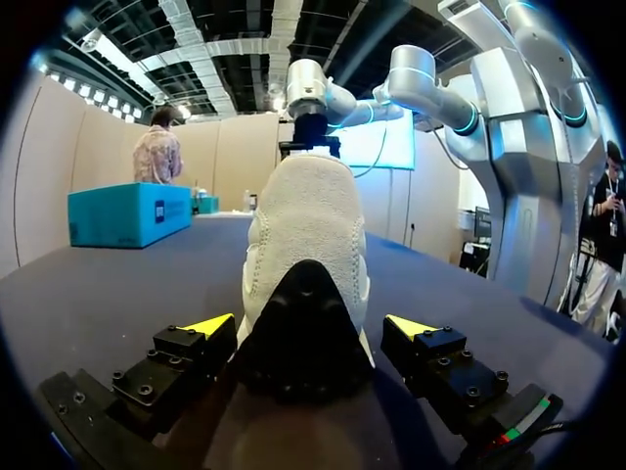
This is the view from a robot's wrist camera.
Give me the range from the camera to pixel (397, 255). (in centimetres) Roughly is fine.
42 cm
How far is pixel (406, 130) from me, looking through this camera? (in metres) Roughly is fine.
1.42 m
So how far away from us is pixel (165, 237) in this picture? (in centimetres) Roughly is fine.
46 cm
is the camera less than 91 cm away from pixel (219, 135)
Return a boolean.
false
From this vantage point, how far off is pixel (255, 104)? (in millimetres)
4093 mm
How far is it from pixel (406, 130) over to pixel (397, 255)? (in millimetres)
1494 mm
